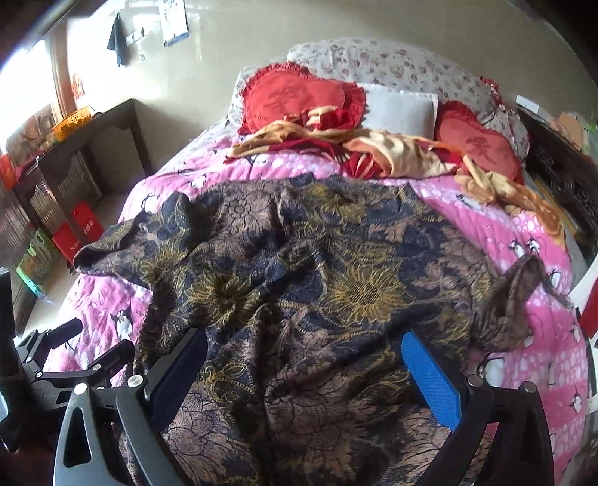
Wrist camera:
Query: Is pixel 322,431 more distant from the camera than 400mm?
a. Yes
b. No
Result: b.
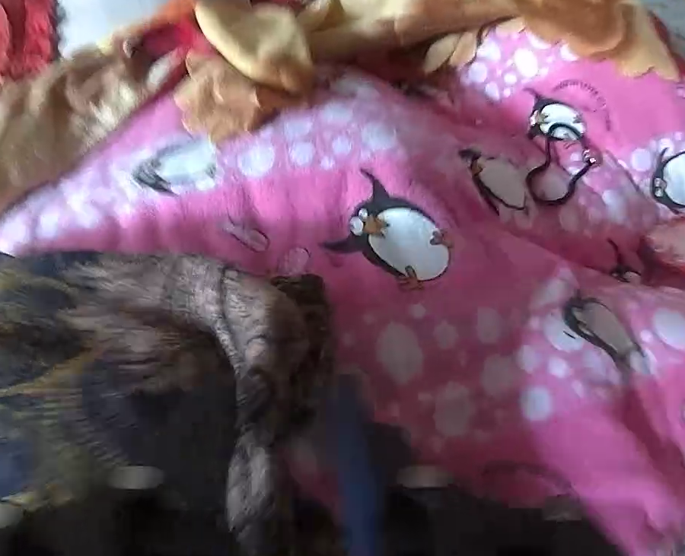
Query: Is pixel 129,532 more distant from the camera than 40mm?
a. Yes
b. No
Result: a.
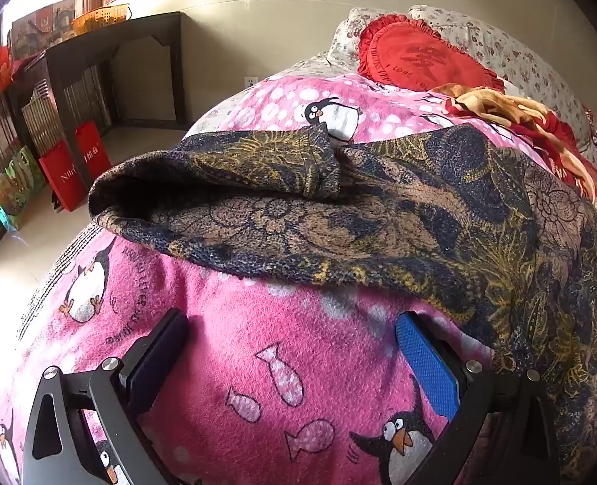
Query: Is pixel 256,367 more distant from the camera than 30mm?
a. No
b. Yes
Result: b.
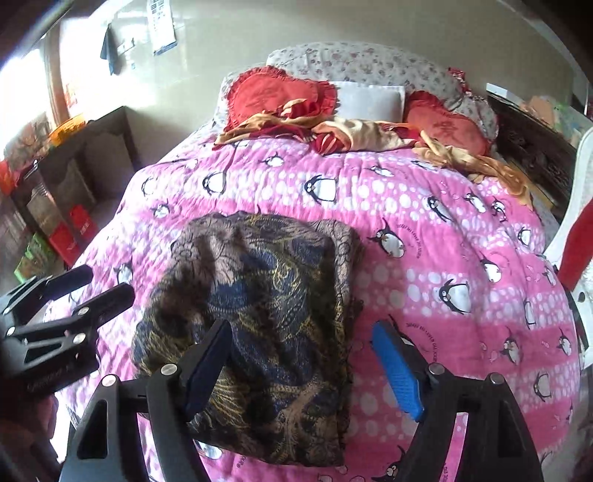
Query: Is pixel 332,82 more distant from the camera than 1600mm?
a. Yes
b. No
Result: b.
